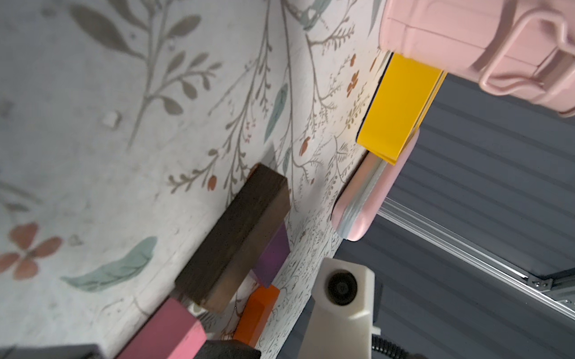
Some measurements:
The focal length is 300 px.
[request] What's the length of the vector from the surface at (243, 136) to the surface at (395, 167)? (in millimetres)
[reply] 322 mm
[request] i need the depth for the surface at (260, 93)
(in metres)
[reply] 0.108 m
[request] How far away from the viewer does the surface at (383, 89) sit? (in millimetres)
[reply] 279 mm
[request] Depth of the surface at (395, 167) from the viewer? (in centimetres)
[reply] 39.6 cm
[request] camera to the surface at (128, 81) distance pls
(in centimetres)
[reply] 5.9 cm
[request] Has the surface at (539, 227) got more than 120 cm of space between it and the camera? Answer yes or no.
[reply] no
